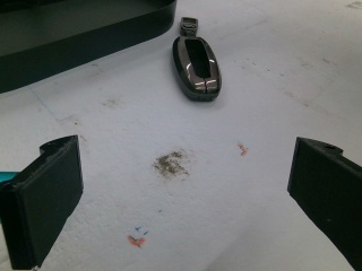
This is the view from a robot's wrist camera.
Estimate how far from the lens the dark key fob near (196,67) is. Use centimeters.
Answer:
22.0 cm, roughly.
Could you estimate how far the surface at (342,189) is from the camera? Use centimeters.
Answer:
Roughly 7.3 cm.
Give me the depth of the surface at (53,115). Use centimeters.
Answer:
Around 18.0 cm.
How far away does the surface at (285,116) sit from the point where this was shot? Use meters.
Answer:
Maybe 0.220 m.
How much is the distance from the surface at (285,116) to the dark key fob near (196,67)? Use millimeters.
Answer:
About 89 mm.
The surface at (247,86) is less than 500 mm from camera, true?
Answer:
Yes.
